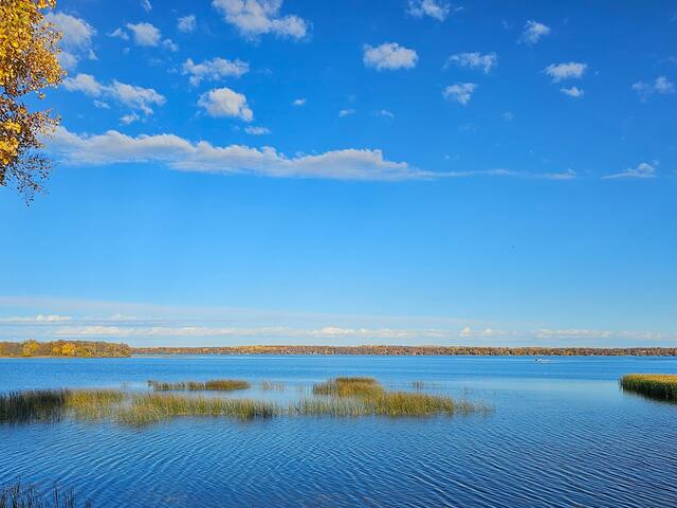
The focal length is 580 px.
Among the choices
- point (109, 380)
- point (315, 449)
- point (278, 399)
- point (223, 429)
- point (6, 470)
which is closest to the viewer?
point (6, 470)

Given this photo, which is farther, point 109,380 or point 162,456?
point 109,380

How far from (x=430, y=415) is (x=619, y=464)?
44.0 feet

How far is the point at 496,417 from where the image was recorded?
32.3 metres

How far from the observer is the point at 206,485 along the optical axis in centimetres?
1729

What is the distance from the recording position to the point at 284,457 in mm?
21095

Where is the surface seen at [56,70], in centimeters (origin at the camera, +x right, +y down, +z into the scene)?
(-654, -426, 1362)

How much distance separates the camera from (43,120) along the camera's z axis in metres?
14.0

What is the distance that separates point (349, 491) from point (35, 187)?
1158cm

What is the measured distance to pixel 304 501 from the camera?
15.6 metres

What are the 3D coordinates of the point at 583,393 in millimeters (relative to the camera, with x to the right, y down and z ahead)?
(21750, 12346, 50824)

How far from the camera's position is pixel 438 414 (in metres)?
32.8

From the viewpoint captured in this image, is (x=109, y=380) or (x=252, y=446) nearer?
(x=252, y=446)

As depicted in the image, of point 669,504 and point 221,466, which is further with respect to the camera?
point 221,466

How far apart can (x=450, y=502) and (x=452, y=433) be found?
37.4 ft

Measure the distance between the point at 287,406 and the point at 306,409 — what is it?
3026 mm

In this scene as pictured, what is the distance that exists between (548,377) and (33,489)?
2890 inches

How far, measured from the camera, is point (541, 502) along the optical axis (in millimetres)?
15395

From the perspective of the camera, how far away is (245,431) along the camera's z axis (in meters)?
26.9

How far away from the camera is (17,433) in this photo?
25759mm

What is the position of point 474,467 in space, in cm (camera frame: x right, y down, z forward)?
(465, 728, 1966)

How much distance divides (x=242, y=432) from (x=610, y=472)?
15.5 meters

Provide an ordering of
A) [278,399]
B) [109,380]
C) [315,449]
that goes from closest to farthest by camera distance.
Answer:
[315,449]
[278,399]
[109,380]
